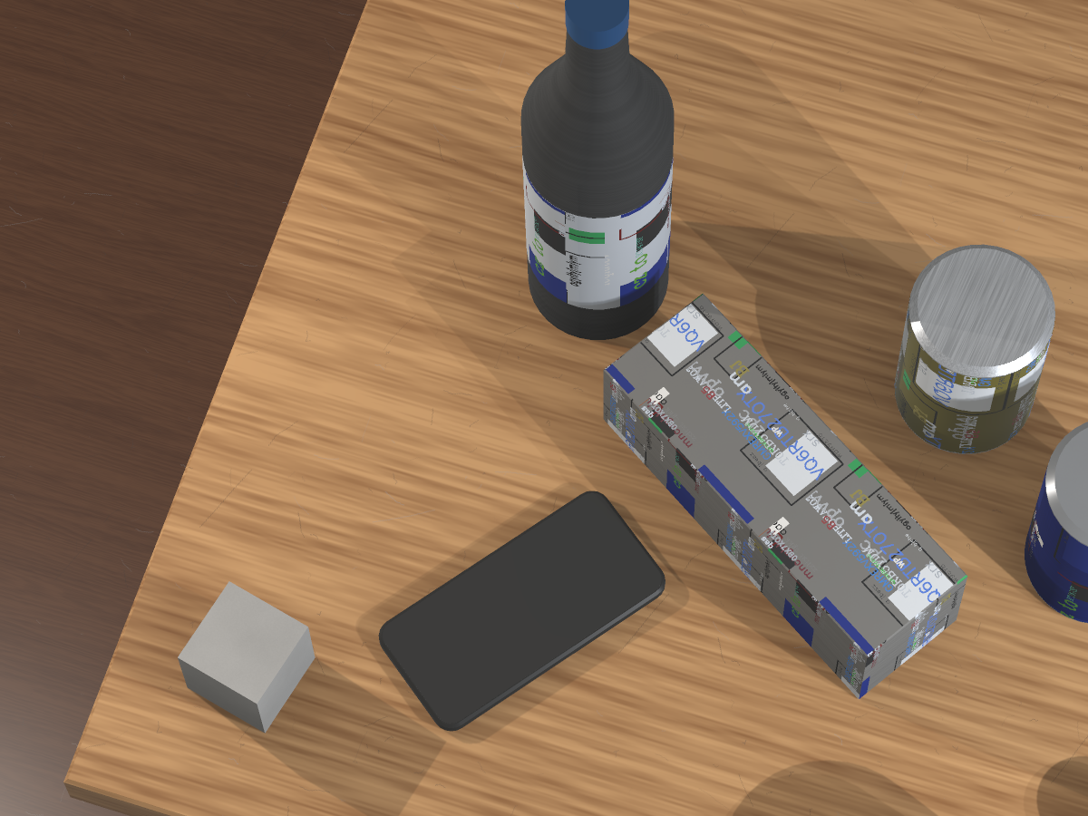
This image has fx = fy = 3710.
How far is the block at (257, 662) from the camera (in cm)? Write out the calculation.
Real size ≈ 6.1 cm
Opposite edges: (198, 627), (295, 686)
Apparent size = sqrt((295 - 198)^2 + (686 - 627)^2) = 114 px
Distance from the camera = focal length * real size / apparent size = 3710 * 6.1 / 114 = 198.5 cm
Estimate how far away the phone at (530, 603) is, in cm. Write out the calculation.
Real size ≈ 14.2 cm
Opposite edges: (408, 685), (634, 535)
Apparent size = sqrt((634 - 408)^2 + (685 - 535)^2) = 271 px
Distance from the camera = focal length * real size / apparent size = 3710 * 14.2 / 271 = 194.4 cm
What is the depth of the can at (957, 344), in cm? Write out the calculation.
Real size ≈ 7.2 cm
Opposite edges: (904, 330), (1042, 367)
Apparent size = sqrt((1042 - 904)^2 + (367 - 330)^2) = 143 px
Distance from the camera = focal length * real size / apparent size = 3710 * 7.2 / 143 = 186.8 cm
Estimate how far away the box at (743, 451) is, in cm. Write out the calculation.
Real size ≈ 21.3 cm
Opposite edges: (641, 340), (921, 646)
Apparent size = sqrt((921 - 641)^2 + (646 - 340)^2) = 415 px
Distance from the camera = focal length * real size / apparent size = 3710 * 21.3 / 415 = 190.4 cm
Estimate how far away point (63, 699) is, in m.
2.569
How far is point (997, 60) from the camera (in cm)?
205.3
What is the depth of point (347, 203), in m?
2.025
